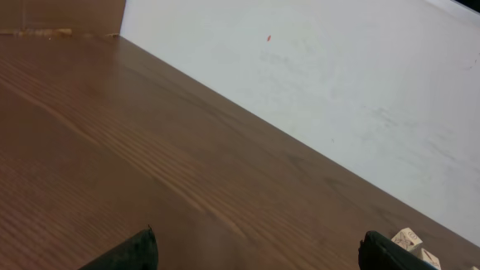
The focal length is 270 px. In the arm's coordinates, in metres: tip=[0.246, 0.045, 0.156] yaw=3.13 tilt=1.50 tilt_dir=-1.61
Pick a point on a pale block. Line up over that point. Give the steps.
Pale block: pixel (405, 238)
Spot straight below the gripper: below the picture
Gap right in the picture ~ 0.332 m
Gap up in the picture ~ 0.238 m
Picture right, in the arm's axes = (cos(yaw), sin(yaw)) = (cos(3.13), sin(3.13)) = (-1.000, 0.012)
Picture up, in the arm's axes = (-sin(yaw), cos(yaw)) = (-0.012, -1.000)
Move = gap right * picture right + gap up * picture up = 0.332 * (-1.000, 0.012) + 0.238 * (-0.012, -1.000) = (-0.335, -0.234) m
Goal = tip + move = (0.246, 0.045) + (-0.335, -0.234) = (-0.089, -0.189) m
Distance to move = sqrt((-0.335)**2 + (-0.234)**2) = 0.409 m
Lined up before moving (within 0.02 m)? 0.409 >= 0.02, so no
